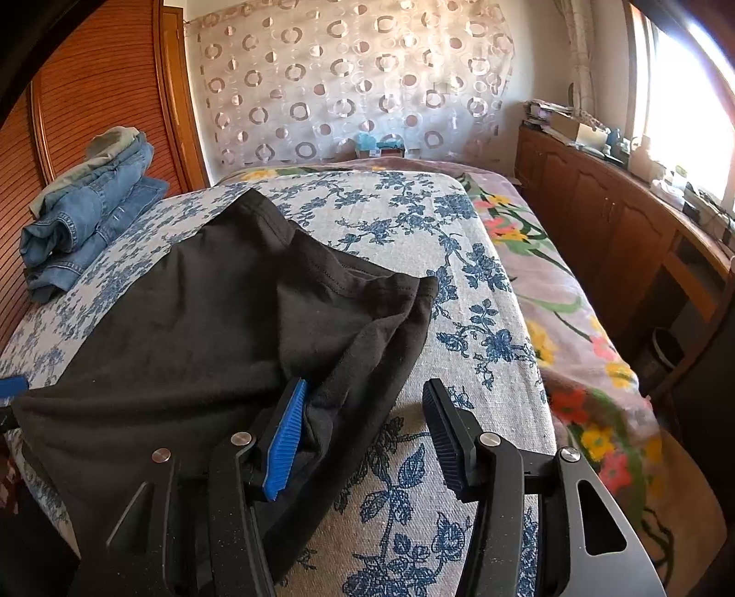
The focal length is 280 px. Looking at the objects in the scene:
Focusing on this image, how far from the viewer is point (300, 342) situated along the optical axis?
14.2cm

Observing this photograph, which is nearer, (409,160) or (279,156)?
(409,160)

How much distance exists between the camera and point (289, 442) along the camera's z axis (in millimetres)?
87

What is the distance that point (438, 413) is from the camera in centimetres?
9.4

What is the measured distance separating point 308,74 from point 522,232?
173.3 centimetres

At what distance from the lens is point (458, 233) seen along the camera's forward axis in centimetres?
23.7

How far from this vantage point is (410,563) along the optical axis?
0.079m

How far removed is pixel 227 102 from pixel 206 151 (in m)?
0.466

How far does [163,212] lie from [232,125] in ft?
6.437

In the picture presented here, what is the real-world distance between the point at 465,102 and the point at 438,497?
208.8 centimetres

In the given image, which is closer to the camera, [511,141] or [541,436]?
[541,436]

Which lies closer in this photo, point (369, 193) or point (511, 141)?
point (369, 193)

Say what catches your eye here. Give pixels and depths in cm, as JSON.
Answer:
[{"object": "flowered blanket", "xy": [574, 322], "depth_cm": 50.0}, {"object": "wooden cabinet", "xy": [597, 221], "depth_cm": 93.5}, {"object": "pants", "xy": [207, 331], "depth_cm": 15.3}]

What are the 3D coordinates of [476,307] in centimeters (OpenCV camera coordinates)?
(6.9, -0.5, 17.2)

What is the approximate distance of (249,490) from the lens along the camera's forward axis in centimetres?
6.1

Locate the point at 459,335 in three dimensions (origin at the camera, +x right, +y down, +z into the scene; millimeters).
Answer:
(53, 11, 156)

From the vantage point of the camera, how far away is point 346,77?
1417 mm

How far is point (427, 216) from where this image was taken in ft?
0.857
